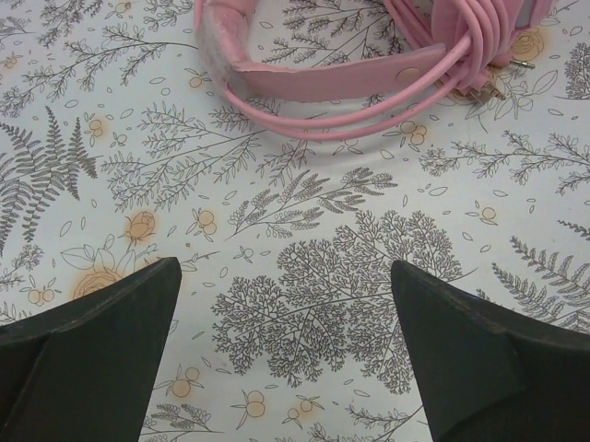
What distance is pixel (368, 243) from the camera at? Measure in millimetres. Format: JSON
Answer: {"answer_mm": 222}
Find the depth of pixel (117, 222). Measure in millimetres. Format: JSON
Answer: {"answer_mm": 243}
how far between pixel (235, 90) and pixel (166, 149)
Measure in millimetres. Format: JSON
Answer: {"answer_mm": 68}
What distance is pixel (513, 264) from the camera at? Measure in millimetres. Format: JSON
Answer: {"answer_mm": 210}
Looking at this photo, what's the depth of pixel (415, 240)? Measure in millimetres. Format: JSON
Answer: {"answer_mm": 219}
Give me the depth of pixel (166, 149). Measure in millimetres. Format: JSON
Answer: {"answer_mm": 248}
